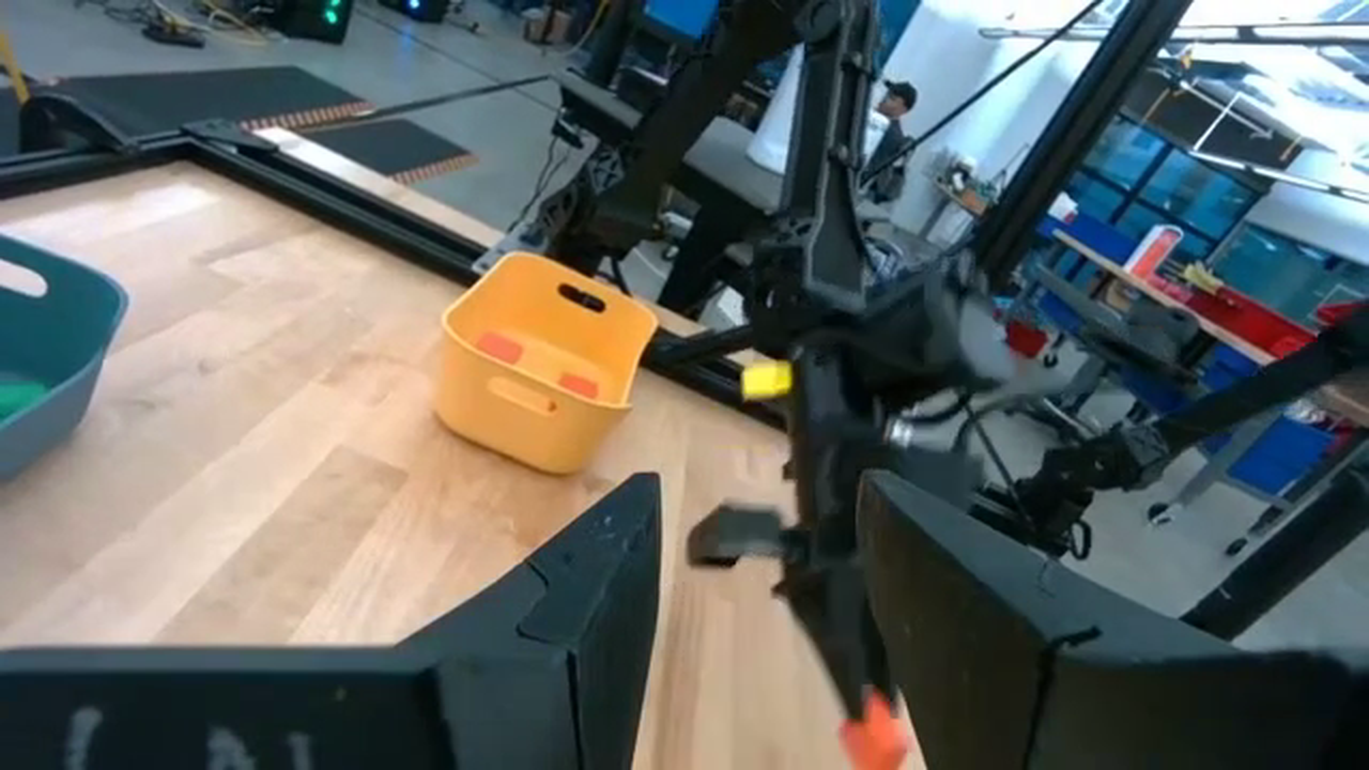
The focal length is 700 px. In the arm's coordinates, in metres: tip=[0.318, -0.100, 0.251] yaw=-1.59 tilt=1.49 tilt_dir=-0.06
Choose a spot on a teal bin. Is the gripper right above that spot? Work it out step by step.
Teal bin: pixel (58, 321)
Going straight down, the gripper lands: below the image
Error right in the image ≈ -0.271 m
Error up in the image ≈ 0.235 m
Image right, in the arm's axes = (cos(yaw), sin(yaw)) = (cos(-1.59), sin(-1.59)) = (-0.019, -1.000)
Image up, in the arm's axes = (-sin(yaw), cos(yaw)) = (1.000, -0.019)
Move = error right · image right + error up · image up = -0.271 · (-0.019, -1.000) + 0.235 · (1.000, -0.019) = (0.240, 0.267) m
Goal = tip + move = (0.318, -0.100) + (0.240, 0.267) = (0.558, 0.167) m
Length of the move = √(0.240² + 0.267²) = 0.359 m
Lined up (within 0.02 m)? 0.359 ≥ 0.02, so no
